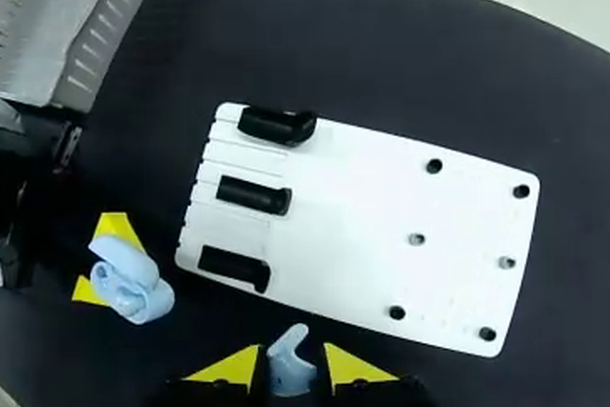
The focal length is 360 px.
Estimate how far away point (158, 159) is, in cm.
32.5
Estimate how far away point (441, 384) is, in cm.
25.9
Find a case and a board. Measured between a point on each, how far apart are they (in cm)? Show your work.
Case: at (133, 285), depth ≈ 17.3 cm
Board: at (366, 243), depth ≈ 27.8 cm
Difference across the image ≈ 14.1 cm
Depth difference = 27.8 - 17.3 = 10.5 cm
Straight-line distance = √(difference across the image² + depth difference²) = √(14.1² + 10.5²) = 17.6 cm
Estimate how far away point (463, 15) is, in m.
0.281
